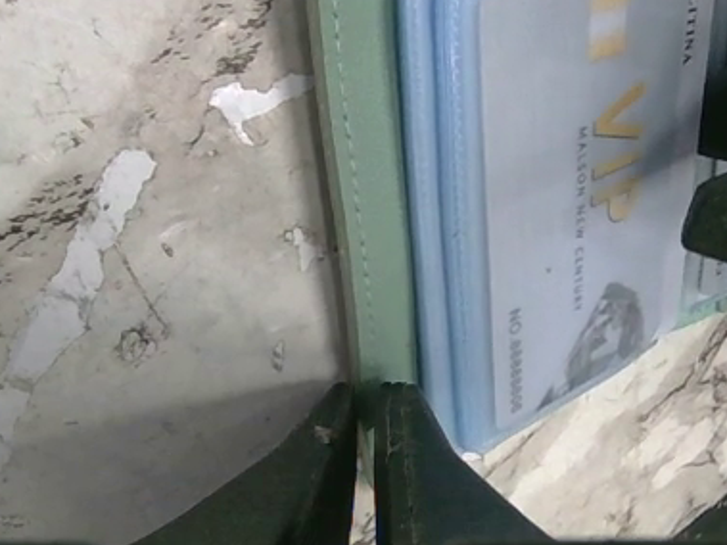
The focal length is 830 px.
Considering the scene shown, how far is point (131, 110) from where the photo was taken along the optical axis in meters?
0.112

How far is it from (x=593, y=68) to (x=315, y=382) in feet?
0.236

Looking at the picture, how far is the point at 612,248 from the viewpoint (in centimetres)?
16.0

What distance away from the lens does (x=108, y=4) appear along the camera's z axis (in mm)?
105

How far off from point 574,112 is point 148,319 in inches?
3.05

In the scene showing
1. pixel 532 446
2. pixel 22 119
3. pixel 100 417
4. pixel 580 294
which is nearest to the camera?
pixel 22 119

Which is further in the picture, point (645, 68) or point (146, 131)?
point (645, 68)

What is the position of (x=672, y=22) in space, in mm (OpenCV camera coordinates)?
(55, -44, 146)

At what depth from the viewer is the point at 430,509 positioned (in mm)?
87

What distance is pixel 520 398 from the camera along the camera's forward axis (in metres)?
0.163

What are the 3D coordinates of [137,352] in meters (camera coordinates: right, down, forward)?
(-0.034, 0.012, 0.126)

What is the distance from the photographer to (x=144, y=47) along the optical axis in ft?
0.359

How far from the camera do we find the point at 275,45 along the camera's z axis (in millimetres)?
119

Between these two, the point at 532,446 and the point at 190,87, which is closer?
the point at 190,87

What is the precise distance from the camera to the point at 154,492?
137mm

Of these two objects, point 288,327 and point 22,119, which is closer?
point 22,119

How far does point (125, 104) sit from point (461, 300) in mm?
64

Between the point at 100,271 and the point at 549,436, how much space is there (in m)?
0.118

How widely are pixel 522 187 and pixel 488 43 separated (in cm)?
2.7

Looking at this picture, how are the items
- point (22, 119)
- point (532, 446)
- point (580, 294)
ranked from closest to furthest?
point (22, 119)
point (580, 294)
point (532, 446)

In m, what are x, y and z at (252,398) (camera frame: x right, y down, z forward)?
(-0.019, 0.021, 0.141)

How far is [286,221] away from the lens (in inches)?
5.16

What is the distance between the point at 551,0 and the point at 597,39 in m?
0.013
